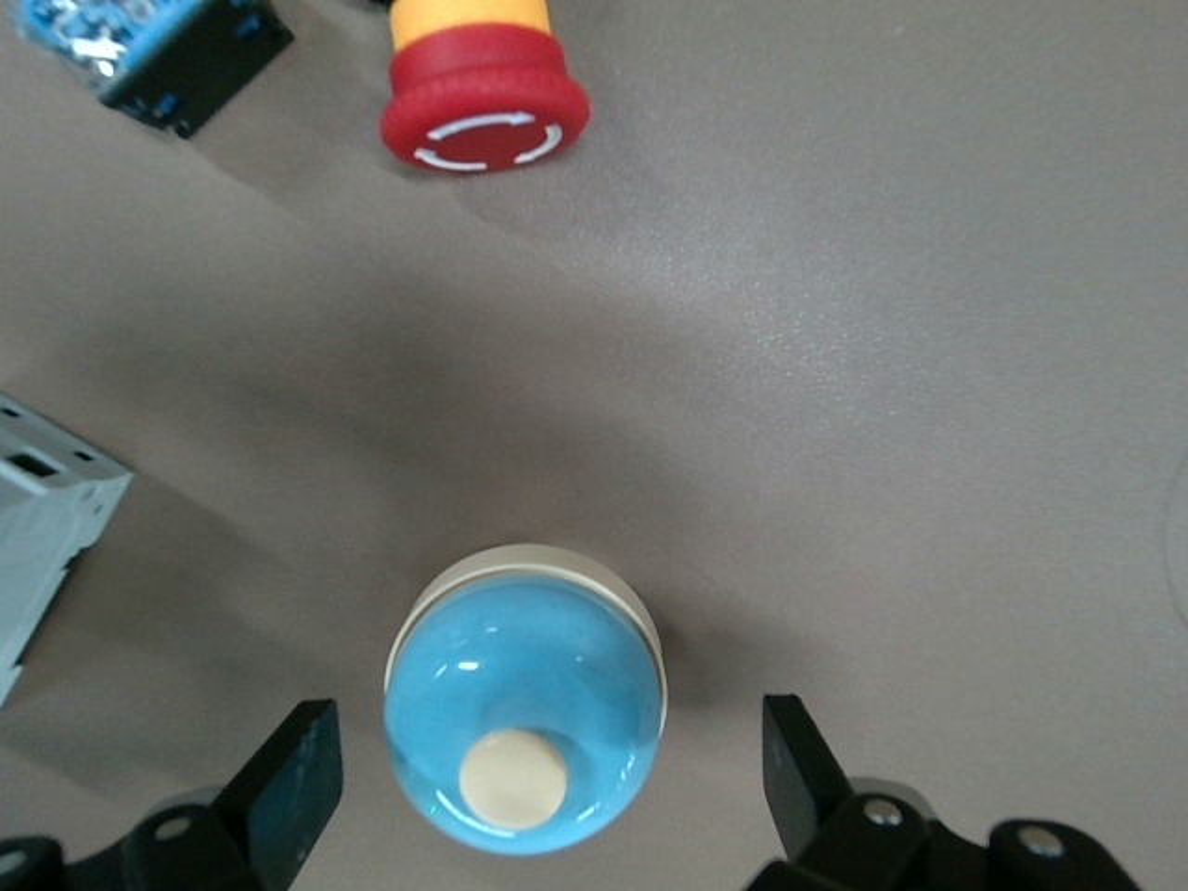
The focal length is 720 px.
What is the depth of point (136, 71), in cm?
12.3
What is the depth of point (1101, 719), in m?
0.174
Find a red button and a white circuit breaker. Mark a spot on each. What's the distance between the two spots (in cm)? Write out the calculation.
Red button: at (485, 93), depth: about 11.6 cm
White circuit breaker: at (64, 487), depth: about 13.9 cm
Offset across the image: about 10.8 cm
Depth offset = 13.9 - 11.6 = 2.3 cm
Total distance = sqrt(offset across the image^2 + depth offset^2) = sqrt(10.8^2 + 2.3^2) = 11.0 cm
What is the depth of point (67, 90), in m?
0.146
